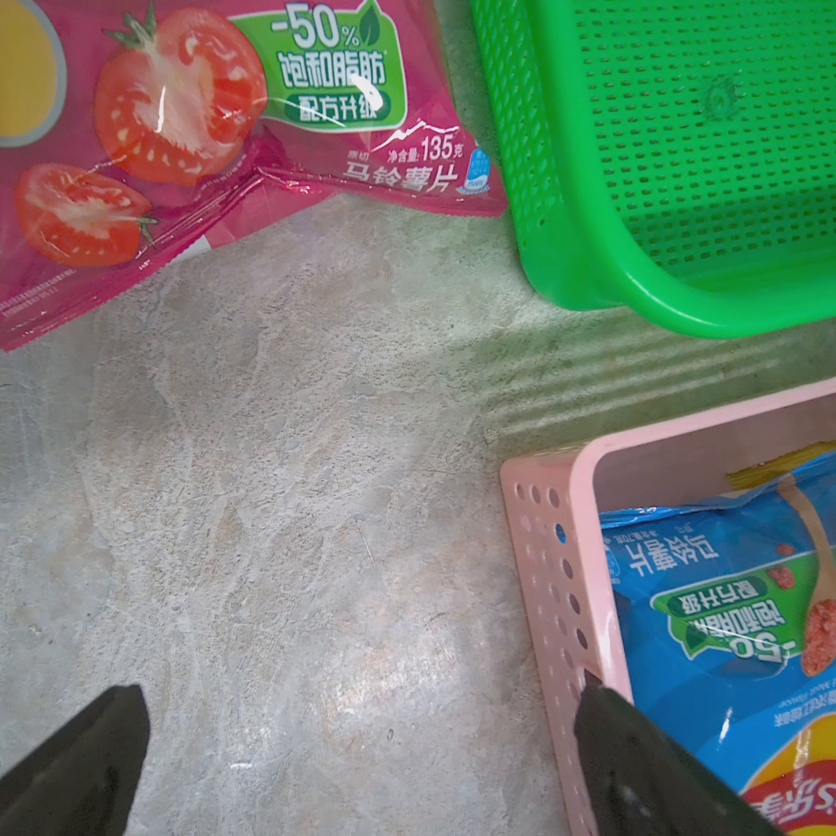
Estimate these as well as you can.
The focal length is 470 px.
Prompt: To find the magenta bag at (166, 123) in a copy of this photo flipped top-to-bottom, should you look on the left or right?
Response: left

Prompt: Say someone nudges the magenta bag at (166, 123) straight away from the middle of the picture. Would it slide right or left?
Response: left

